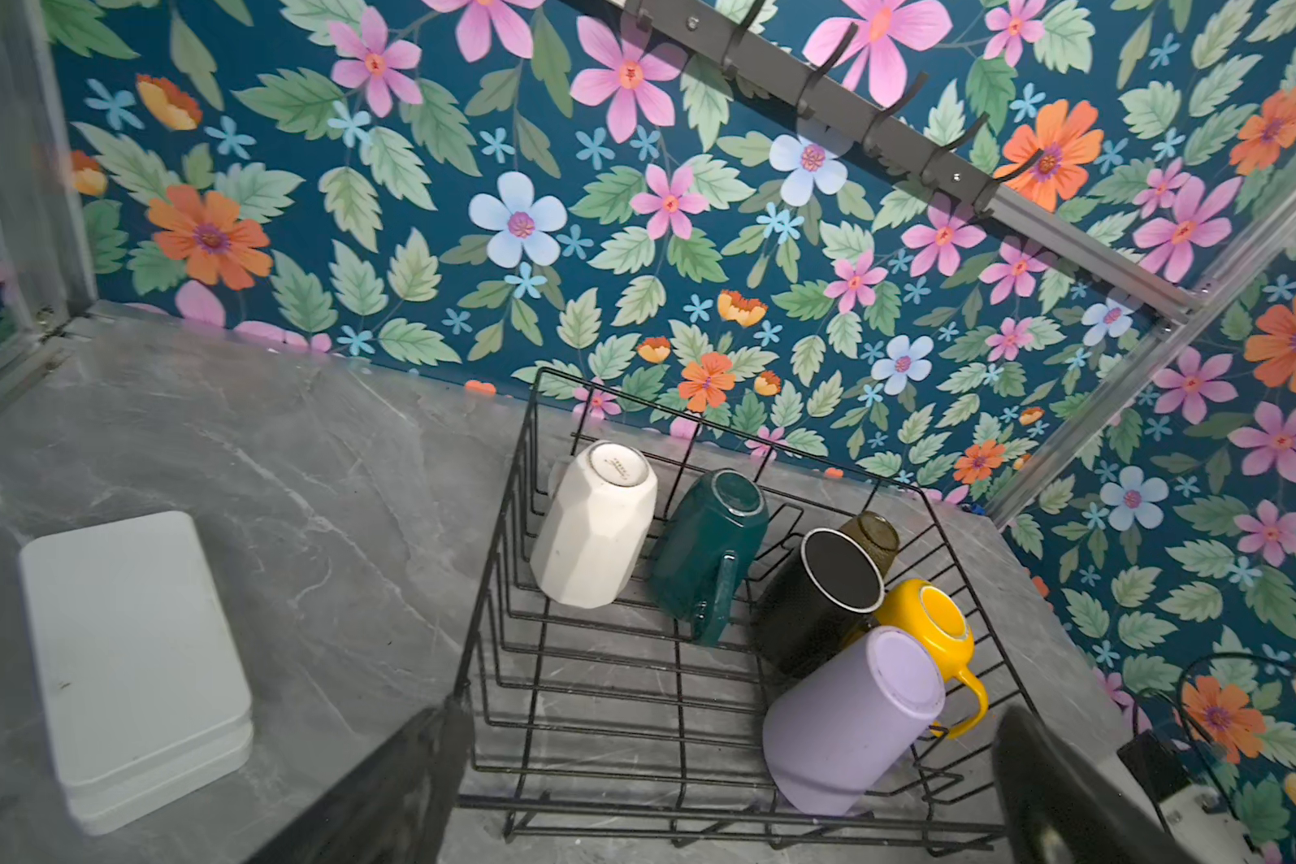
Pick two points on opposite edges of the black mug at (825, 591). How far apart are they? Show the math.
Real size ≈ 12.2 cm
Edge pixels: (772, 664), (860, 546)
Size in the image = √((860 − 772)² + (664 − 546)²) = 147 px
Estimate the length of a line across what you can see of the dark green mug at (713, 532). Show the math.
Real size ≈ 12.9 cm
Edge pixels: (676, 617), (739, 473)
Size in the image = √((739 − 676)² + (617 − 473)²) = 157 px
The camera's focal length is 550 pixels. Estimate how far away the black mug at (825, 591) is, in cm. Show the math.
Distance = focal length × real size ÷ size in the image = 550 × 12.2 ÷ 147 = 45.6 cm
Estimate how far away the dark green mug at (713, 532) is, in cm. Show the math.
Distance = focal length × real size ÷ size in the image = 550 × 12.9 ÷ 157 = 45.2 cm
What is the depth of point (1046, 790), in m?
0.079
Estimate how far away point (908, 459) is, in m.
0.861
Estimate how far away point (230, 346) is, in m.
0.504
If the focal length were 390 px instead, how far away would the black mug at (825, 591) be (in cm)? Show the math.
Distance = focal length × real size ÷ size in the image = 390 × 12.2 ÷ 147 = 32.4 cm
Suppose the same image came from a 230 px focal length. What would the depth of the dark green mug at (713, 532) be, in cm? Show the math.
Distance = focal length × real size ÷ size in the image = 230 × 12.9 ÷ 157 = 18.9 cm
